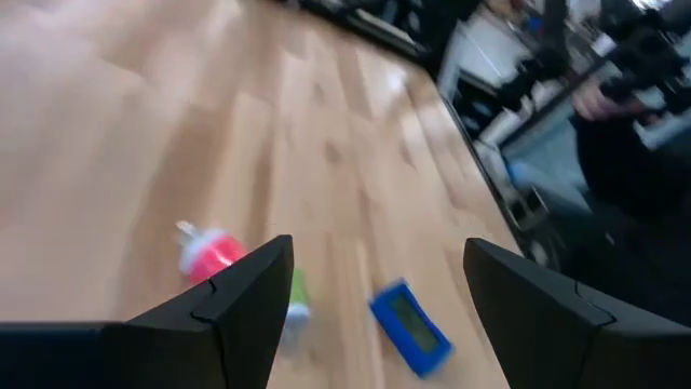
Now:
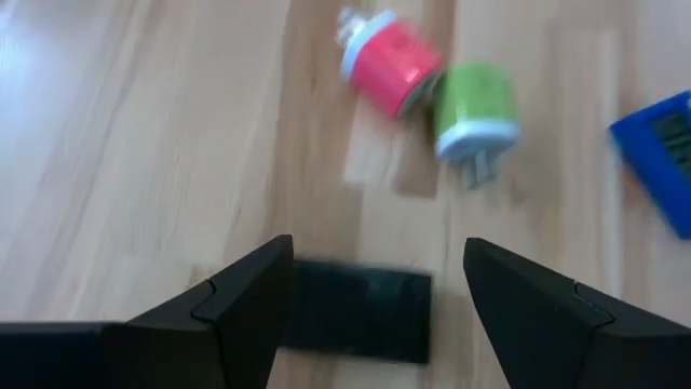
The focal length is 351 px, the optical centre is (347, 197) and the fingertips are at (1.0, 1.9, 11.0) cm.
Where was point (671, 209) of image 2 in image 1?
[410, 358]
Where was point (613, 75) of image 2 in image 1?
[366, 265]
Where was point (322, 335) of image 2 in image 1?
out of view
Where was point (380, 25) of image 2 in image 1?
[213, 237]
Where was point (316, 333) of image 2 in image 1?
out of view
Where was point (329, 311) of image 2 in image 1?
out of view
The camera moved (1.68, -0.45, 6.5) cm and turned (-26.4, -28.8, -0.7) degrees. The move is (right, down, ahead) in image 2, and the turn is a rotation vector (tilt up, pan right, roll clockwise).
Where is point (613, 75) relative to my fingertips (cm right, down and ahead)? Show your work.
In image 1: (366, 265)
Lens distortion: too large to triangulate
Depth ~ 19.5 cm
Right of the camera ~ 15.0 cm
Down from the camera ~ -6.9 cm
From the fingertips = (right, down, depth) - fingertips = (15.0, -6.9, 19.5) - (1.0, 1.9, 11.0) = (14.0, -8.8, 8.5) cm
Between the fingers? no
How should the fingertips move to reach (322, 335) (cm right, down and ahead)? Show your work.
In image 1: out of view, so can't triangulate
Depth ~ 14.2 cm
Right of the camera = (x - centre x) * depth / focal length = (322 - 347) * 14.2 / 351 = -1.0 cm
Down from the camera = (y - centre y) * depth / focal length = (335 - 197) * 14.2 / 351 = 5.6 cm
From the fingertips = (right, down, depth) - fingertips = (-1.0, 5.6, 14.2) - (1.0, 1.9, 11.0) = (-2.0, 3.7, 3.2) cm
Between the fingers? no
